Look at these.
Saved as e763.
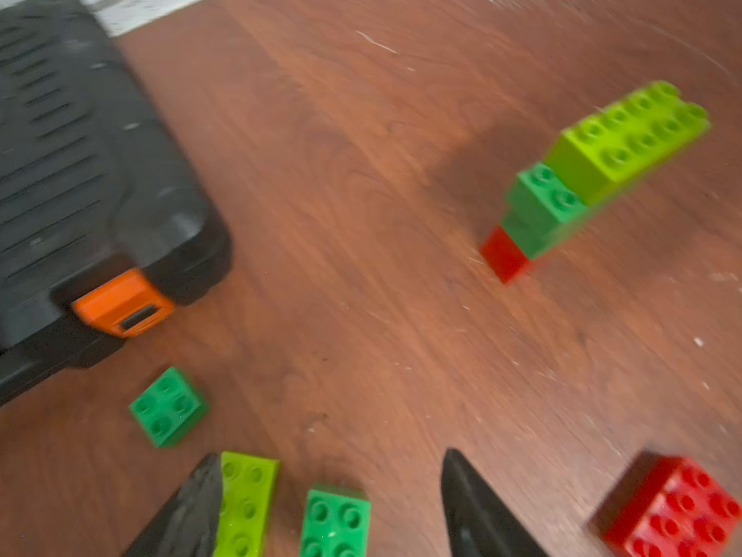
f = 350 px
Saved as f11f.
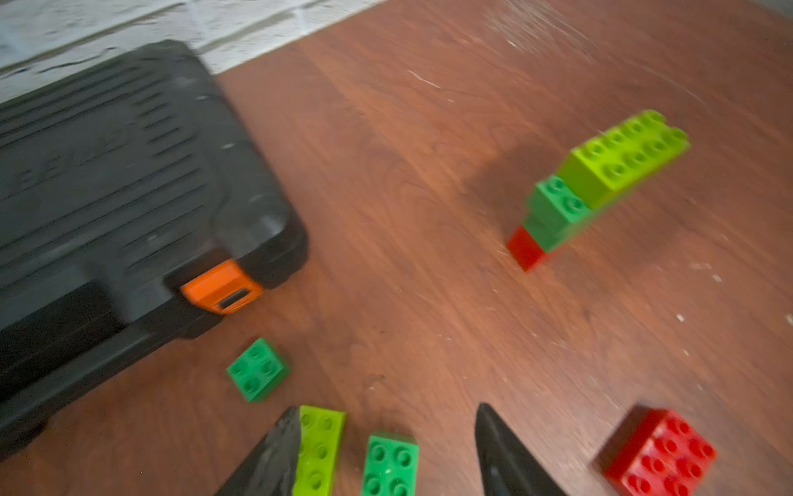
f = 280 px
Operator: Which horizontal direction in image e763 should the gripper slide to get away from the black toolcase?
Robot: right
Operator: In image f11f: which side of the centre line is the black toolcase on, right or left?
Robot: left
